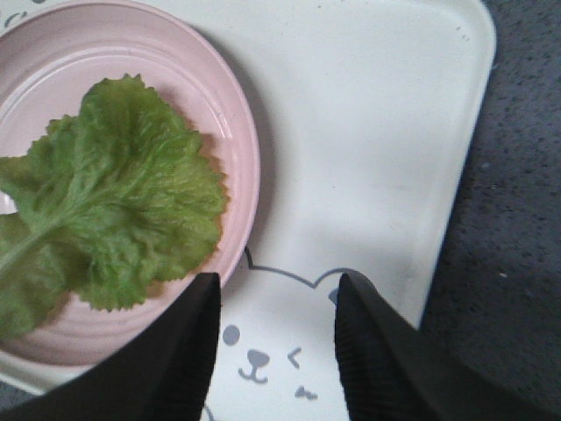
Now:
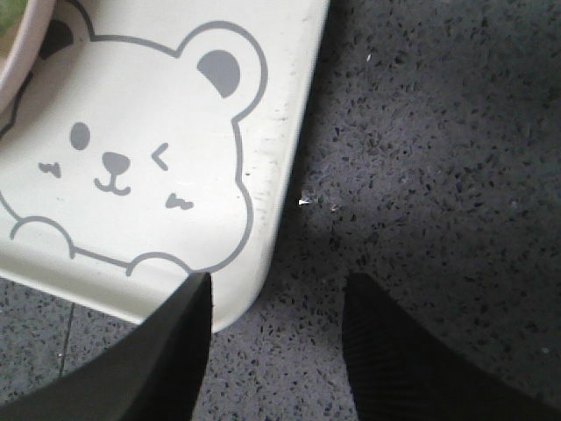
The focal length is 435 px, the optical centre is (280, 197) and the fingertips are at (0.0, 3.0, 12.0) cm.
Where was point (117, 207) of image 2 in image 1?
[256, 393]
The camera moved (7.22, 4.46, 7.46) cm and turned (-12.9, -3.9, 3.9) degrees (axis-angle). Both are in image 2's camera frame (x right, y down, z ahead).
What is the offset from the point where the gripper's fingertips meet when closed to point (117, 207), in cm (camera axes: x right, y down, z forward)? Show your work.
Match in image 1: (256, 393)
Lens distortion: small
Corrected for the turn = (256, 393) rotated by (12.9, 3.9, -3.9) degrees = (296, 284)
Shift in x = 296 − 117 = 179 px
Pixels from centre = 296 − 280 = 16 px
Depth = (focal length × move right − pixels from centre × move ahead) / shift = (435 × 7.22 − 16 × 7.46) / 179 = (3140.7 − 119.36) / 179 = 3021.34 / 179 = 16.9 cm
Right of the camera = (x − centre x) × depth / focal length = (117 − 280) × 16.9 / 435 = -6.3 cm
Down from the camera = (y − centre y) × depth / focal length = (207 − 197) × 16.9 / 435 = 0.4 cm
Offset = (right, down, depth) − fingertips = (-6.3, 0.4, 16.9) − (0.0, 3.0, 12.0) = (-6.3, -2.6, 4.9) cm
Between the fingers? no
